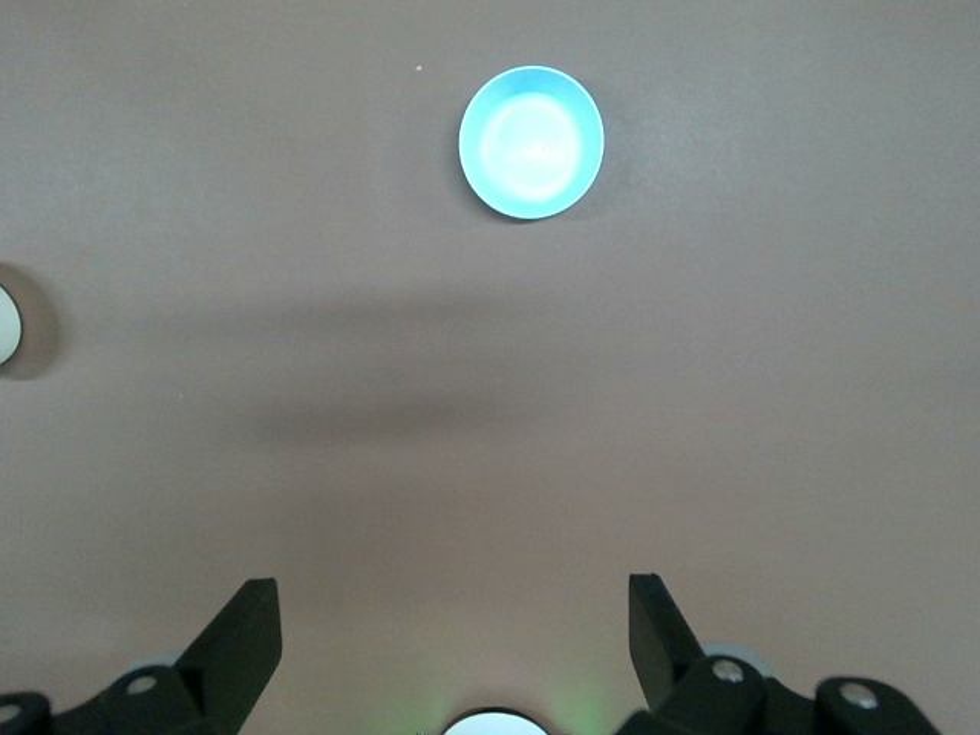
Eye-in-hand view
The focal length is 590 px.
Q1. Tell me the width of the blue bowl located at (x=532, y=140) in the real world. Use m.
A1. Around 0.124 metres.

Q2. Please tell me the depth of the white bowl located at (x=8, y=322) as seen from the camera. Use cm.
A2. Around 56.8 centimetres.

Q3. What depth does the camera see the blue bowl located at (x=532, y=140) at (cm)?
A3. Around 52.7 centimetres.

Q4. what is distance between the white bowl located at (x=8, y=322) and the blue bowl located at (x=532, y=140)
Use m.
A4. Around 0.530 metres.

